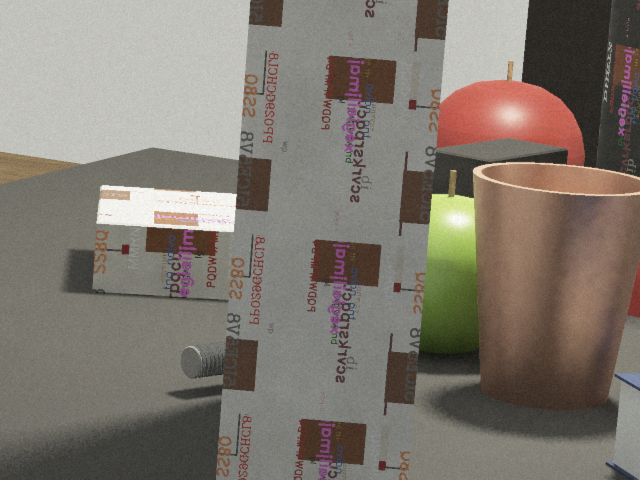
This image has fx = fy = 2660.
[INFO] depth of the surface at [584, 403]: 97 cm
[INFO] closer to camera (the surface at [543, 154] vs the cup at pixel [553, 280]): The cup at pixel [553, 280]
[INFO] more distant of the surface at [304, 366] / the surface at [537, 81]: The surface at [537, 81]
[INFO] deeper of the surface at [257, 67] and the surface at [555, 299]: The surface at [555, 299]
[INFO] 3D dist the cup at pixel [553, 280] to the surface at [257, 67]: 25 cm
